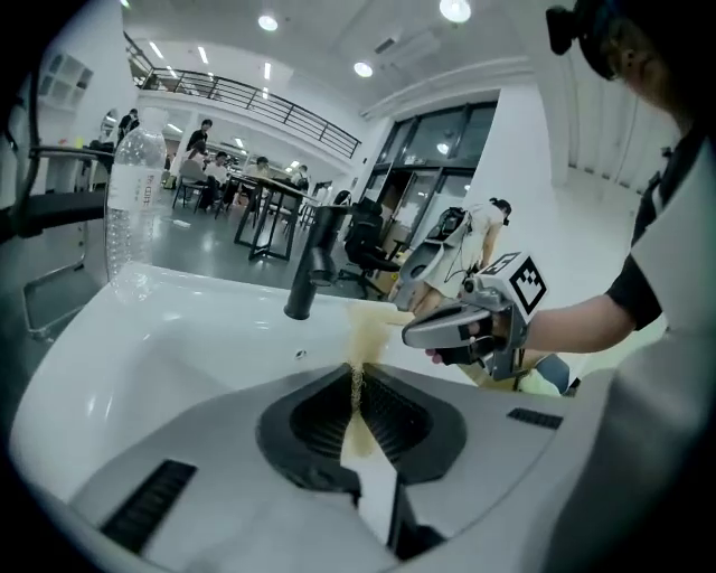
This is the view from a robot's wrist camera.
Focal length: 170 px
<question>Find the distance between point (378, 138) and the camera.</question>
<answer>roughly 4.38 m</answer>
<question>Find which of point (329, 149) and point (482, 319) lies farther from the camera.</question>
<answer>point (329, 149)</answer>
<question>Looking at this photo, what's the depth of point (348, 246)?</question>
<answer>roughly 1.90 m</answer>
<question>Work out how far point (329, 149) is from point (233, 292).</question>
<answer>roughly 6.34 m</answer>
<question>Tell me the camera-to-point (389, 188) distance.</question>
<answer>roughly 4.30 m</answer>
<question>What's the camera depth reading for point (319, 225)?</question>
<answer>roughly 0.22 m</answer>
